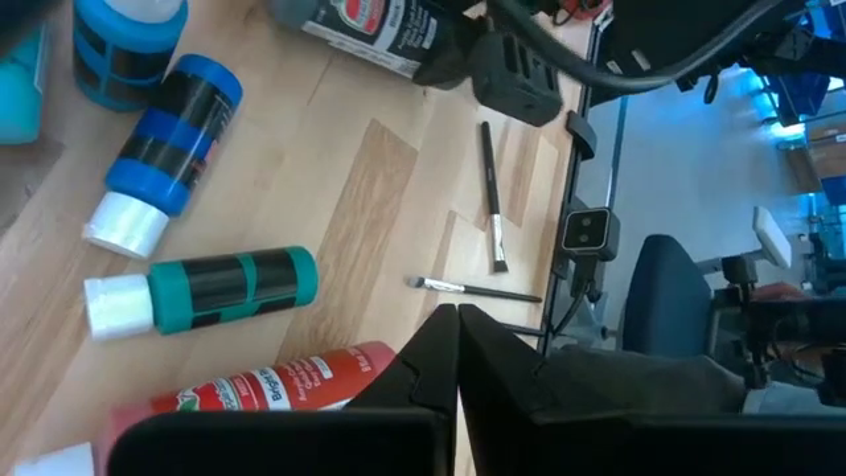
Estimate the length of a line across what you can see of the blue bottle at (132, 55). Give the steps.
Real span: about 4.0 cm
Edges: (74, 55), (171, 55)
Span in pixels = 171 - 74 = 97 px
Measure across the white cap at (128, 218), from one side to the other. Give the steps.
Real span: about 2.3 cm
Edges: (114, 251), (137, 200)
Span in pixels = sqrt((137 - 114)^2 + (251 - 200)^2) = 56 px
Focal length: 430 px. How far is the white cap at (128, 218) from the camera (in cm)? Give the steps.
Distance = focal length * real span / span in pixels = 430 * 2.3 / 56 = 17.7 cm
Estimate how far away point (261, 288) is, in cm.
20.9
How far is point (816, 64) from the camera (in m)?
0.611
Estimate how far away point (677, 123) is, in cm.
306.4
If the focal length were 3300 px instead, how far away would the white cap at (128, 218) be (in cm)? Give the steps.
Distance = focal length * real span / span in pixels = 3300 * 2.3 / 56 = 135.5 cm
